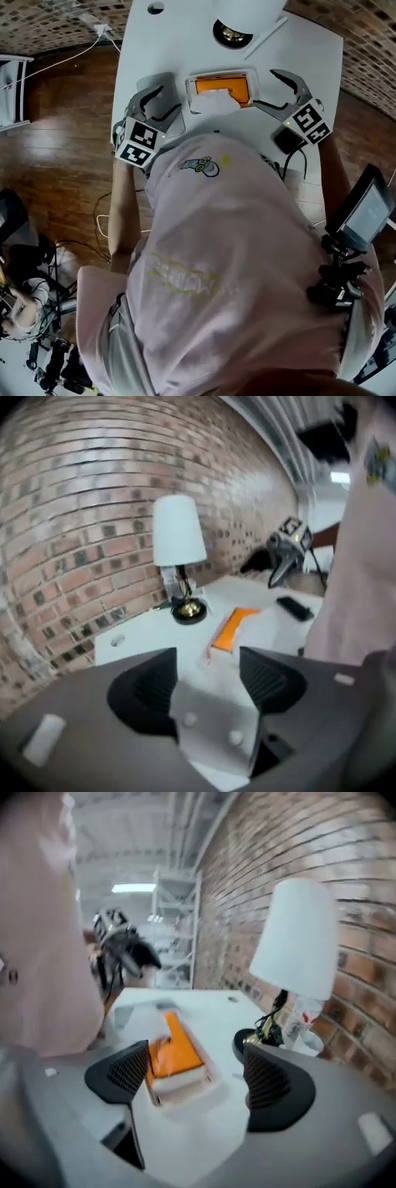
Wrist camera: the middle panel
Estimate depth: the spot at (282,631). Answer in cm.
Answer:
About 29.1 cm.
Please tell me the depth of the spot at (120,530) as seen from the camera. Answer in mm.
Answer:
About 353 mm.
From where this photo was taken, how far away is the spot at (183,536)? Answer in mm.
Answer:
About 272 mm.
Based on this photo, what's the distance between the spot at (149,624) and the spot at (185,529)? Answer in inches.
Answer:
About 13.6 in.
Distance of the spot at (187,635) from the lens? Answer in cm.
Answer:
About 34.6 cm.
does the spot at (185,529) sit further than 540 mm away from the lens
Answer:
No.
